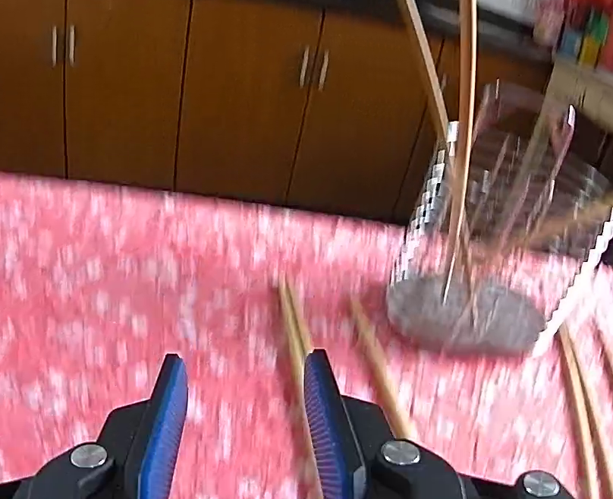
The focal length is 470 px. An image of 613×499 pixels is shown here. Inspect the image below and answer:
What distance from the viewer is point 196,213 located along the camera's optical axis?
1.251 ft

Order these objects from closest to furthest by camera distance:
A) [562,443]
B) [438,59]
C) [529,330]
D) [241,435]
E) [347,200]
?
[241,435] → [562,443] → [529,330] → [438,59] → [347,200]

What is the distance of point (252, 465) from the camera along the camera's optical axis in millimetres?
213

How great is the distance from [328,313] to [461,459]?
0.437ft

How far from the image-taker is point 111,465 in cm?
7.1

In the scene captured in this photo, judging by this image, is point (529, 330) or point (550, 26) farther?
point (550, 26)

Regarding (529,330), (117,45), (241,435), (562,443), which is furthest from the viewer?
(117,45)

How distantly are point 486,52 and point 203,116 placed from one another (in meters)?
0.900

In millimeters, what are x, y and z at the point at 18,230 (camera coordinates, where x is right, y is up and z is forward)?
(-219, 15, 309)

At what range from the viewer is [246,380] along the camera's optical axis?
257 mm

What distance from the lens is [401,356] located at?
0.984 feet

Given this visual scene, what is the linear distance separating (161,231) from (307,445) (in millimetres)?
203

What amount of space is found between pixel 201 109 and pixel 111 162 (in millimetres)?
350

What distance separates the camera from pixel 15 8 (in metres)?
1.050

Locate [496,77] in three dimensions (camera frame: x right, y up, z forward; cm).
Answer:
(61.6, 53.6, 133.3)

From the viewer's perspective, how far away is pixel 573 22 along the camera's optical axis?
1.626 metres

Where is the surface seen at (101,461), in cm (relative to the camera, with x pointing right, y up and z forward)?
(-3.5, -3.8, 7.1)

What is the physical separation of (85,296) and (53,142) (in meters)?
1.299

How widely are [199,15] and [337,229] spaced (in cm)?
103.5

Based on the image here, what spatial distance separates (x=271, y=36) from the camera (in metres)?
1.222

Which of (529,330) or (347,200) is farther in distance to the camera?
(347,200)

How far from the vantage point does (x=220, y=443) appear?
8.59 inches

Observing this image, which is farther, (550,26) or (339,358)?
(550,26)
